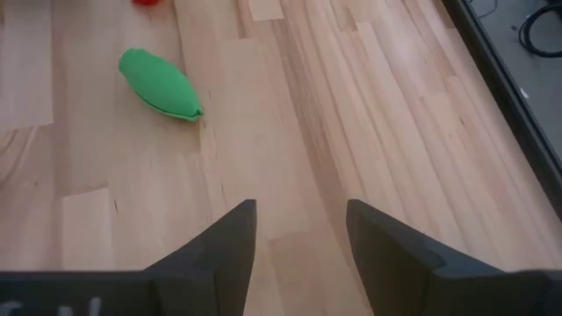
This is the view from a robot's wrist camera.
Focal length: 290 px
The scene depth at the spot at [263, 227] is 11.1in.
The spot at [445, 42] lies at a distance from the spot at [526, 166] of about 7.7in.
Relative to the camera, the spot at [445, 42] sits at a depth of 15.7in.
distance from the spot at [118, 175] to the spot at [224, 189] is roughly 4.1in
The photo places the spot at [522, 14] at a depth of 67.2in.
